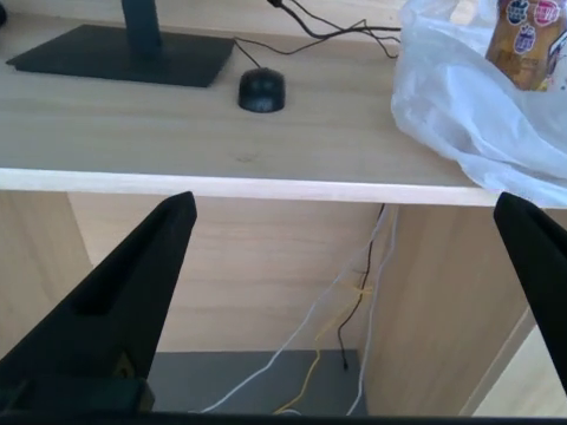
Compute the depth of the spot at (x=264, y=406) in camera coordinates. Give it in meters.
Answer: 1.063
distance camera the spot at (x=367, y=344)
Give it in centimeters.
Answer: 104.9
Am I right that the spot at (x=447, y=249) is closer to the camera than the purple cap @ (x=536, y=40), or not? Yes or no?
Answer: no
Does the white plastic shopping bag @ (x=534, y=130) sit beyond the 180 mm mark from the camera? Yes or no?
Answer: yes
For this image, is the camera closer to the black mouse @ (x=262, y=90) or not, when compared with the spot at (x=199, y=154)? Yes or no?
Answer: no
